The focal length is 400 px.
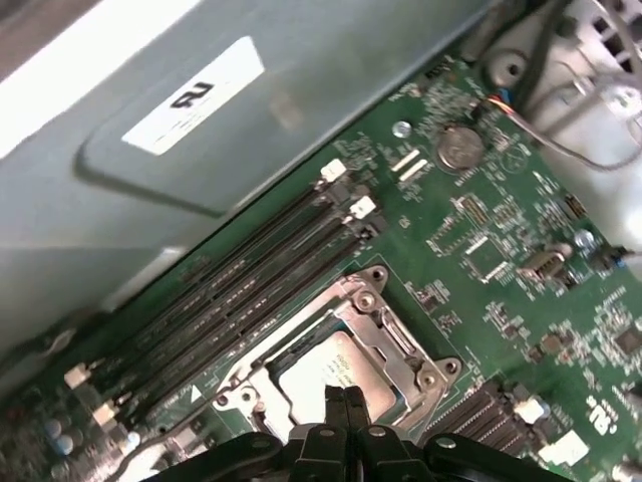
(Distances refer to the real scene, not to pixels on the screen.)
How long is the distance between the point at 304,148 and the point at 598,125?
0.154m

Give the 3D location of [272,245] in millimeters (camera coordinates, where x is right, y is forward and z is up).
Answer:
(-23, 185, 0)

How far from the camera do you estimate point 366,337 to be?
0.179 meters

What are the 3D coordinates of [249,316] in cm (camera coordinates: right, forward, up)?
(-3.4, 18.6, -3.3)

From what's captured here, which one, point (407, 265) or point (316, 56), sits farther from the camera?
point (407, 265)

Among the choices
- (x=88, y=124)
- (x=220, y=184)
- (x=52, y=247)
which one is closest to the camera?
(x=88, y=124)

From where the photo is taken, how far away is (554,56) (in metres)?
0.207

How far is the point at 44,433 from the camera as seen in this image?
0.187m

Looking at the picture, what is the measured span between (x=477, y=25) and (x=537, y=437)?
18.5 cm

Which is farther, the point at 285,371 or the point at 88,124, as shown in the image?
the point at 285,371

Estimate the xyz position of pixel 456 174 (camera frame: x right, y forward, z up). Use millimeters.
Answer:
(64, 188, 34)

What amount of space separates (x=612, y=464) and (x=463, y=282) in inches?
4.39

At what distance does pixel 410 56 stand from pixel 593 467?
208 mm

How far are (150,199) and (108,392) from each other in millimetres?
113

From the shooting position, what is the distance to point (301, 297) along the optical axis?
186 mm

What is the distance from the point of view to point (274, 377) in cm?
18.1

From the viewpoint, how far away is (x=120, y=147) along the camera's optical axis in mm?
75

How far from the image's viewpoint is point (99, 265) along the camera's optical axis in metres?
0.138

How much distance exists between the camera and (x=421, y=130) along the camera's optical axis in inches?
7.40

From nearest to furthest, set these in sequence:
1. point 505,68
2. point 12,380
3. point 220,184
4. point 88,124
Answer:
point 88,124 → point 220,184 → point 12,380 → point 505,68

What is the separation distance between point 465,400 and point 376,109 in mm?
143

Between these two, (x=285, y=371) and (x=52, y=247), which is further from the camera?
(x=285, y=371)

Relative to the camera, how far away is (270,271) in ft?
0.606
